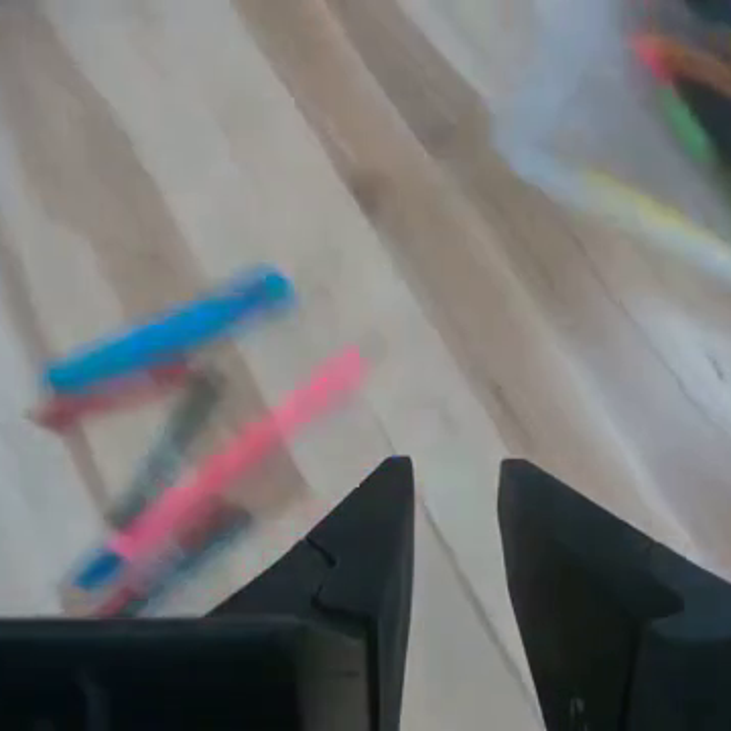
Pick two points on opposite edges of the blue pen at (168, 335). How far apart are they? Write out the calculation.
Real span ≈ 13.1 cm
Endpoints: (55, 389), (286, 281)
Span in the image = √((286 - 55)² + (389 - 281)²) = 255 px
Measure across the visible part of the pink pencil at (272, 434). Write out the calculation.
Real span ≈ 14.7 cm
Endpoints: (120, 557), (362, 362)
Span in the image = √((362 - 120)² + (557 - 362)²) = 311 px
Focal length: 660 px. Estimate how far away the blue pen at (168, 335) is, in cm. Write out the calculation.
Depth = focal length × real span / span in the image = 660 × 13.1 / 255 = 33.9 cm
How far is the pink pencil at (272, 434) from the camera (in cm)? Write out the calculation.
Depth = focal length × real span / span in the image = 660 × 14.7 / 311 = 31.2 cm
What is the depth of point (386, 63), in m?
0.348
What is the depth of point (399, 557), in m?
0.075
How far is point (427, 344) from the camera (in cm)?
30.8
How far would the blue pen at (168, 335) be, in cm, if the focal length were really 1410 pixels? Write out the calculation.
Depth = focal length × real span / span in the image = 1410 × 13.1 / 255 = 72.4 cm
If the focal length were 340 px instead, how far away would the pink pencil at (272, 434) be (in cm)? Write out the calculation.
Depth = focal length × real span / span in the image = 340 × 14.7 / 311 = 16.1 cm
